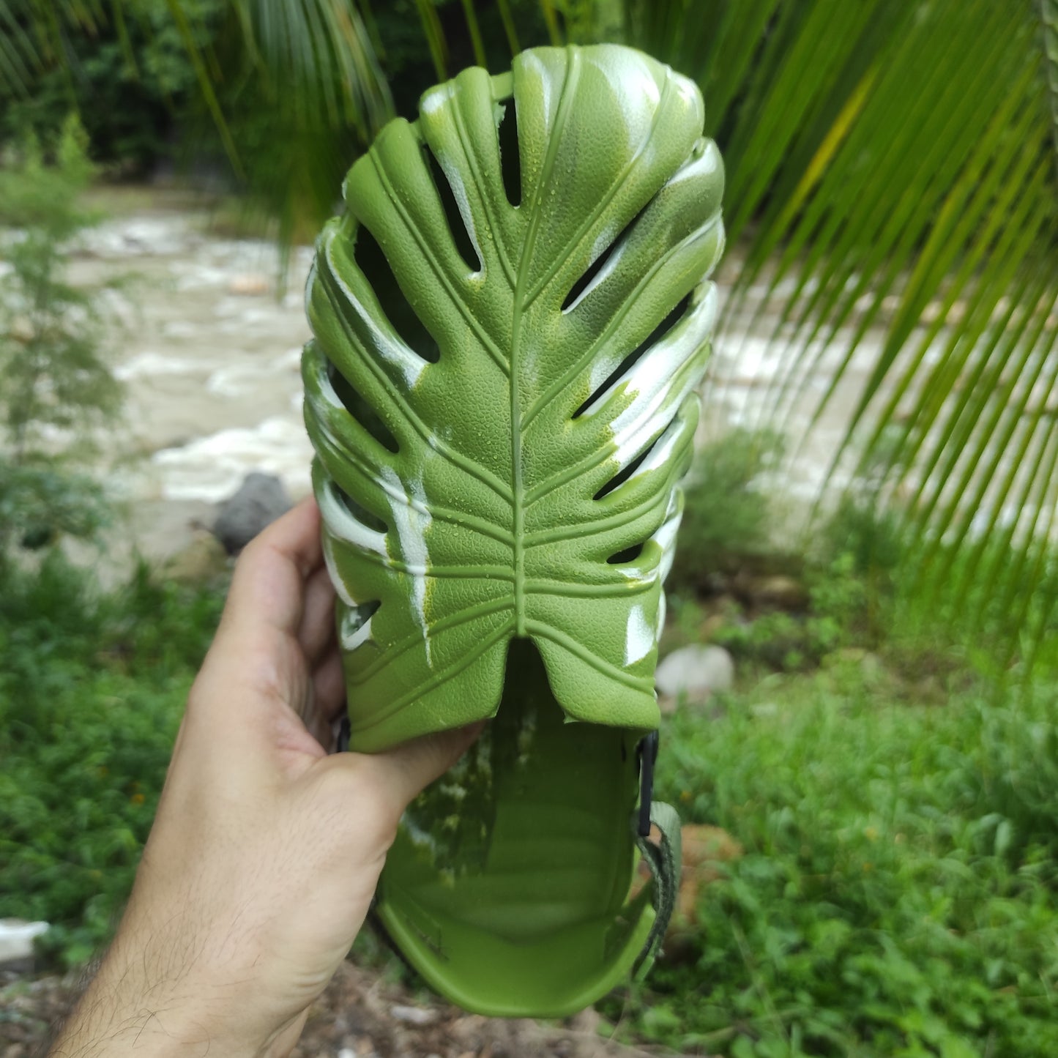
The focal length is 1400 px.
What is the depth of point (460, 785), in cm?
48.5
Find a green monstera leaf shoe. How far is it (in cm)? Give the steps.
Pixel: (518, 497)
Edge pixels: (511, 1008), (526, 53)
Apparent span = sqrt((526 - 511)**2 + (1008 - 53)**2) = 955 px
Physical span ~ 27.0 cm
Depth = focal length * physical span / apparent span = 1400 * 27.0 / 955 = 39.6 cm
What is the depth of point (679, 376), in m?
0.41
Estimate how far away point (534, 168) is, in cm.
38.8
